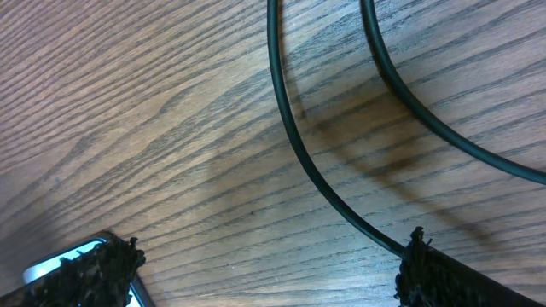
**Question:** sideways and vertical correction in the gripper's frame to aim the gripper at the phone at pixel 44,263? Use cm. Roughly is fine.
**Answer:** 16 centimeters left, 8 centimeters down

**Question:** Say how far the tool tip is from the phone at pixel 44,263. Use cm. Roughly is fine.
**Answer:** About 20 centimeters

